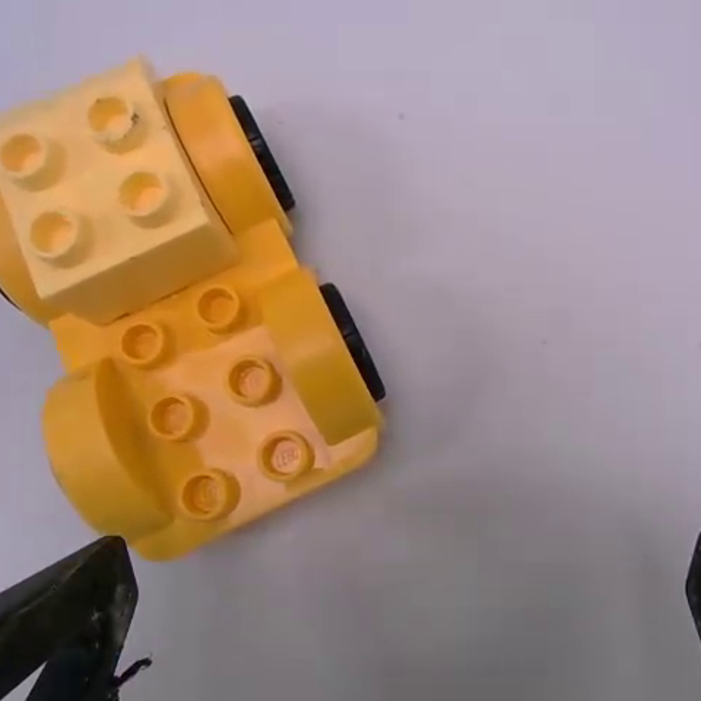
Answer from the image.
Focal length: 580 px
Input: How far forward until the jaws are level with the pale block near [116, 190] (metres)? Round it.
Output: Around 0.03 metres forward.
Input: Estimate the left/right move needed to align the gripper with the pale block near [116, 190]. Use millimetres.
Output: Estimate: 50 millimetres to the left.
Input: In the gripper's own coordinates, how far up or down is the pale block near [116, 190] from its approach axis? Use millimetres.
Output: The gripper should go 56 millimetres up.
